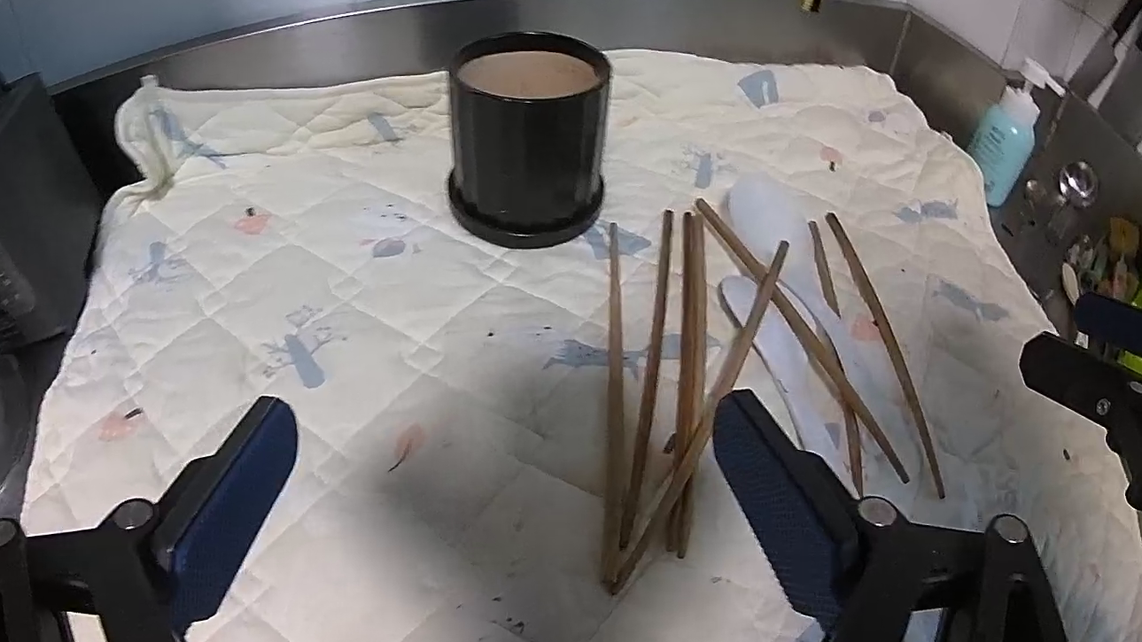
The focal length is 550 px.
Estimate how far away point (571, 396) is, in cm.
28.1
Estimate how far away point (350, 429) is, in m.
0.266
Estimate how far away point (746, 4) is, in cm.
46.0
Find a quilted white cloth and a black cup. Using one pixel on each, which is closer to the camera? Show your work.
Quilted white cloth: at (415, 613), depth ≈ 19.9 cm
Black cup: at (519, 101), depth ≈ 29.2 cm
Compare the depths: 19.9 < 29.2
Closer: quilted white cloth
